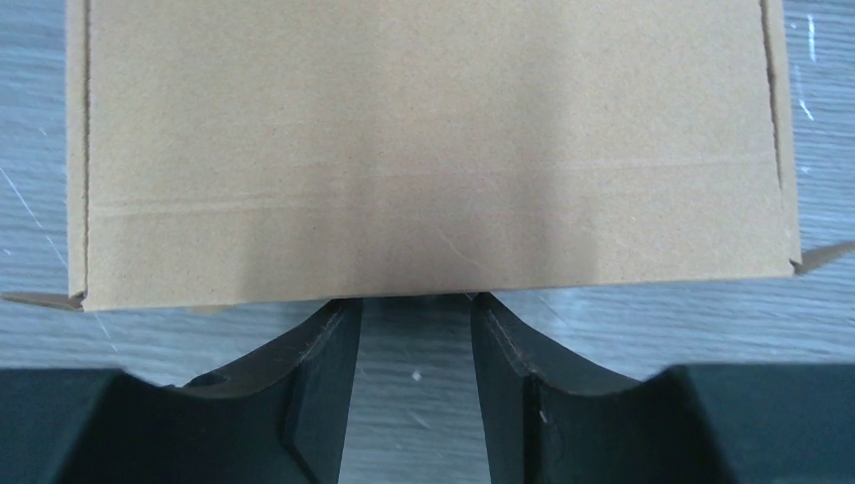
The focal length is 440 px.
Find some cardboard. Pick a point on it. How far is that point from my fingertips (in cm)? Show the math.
Where the fingertips would meet: at (413, 300), depth ≈ 14.9 cm
Cardboard: at (331, 148), depth ≈ 12.1 cm
Ahead = object depth - fingertip depth = 12.1 - 14.9 = -2.8 cm
Right of the fingertips ≈ -2.2 cm
Down from the fingertips ≈ -4.5 cm
Straight-line distance = √(ahead² + right² + down²) = √((-2.8)² + (-2.2)² + (-4.5)²) = 5.7 cm
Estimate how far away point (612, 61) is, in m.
0.123
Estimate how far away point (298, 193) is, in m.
0.120
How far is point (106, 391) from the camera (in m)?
0.035
